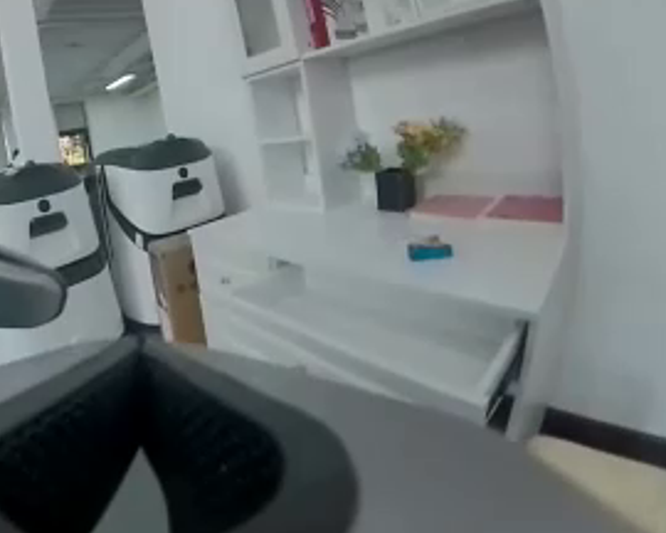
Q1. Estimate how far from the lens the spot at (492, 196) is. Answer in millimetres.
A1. 1199 mm

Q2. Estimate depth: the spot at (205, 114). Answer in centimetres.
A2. 186.7 cm

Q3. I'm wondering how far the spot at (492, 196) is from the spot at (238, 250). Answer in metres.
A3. 0.777 m

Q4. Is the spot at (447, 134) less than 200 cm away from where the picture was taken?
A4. yep

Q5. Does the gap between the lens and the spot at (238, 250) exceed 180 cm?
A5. nope

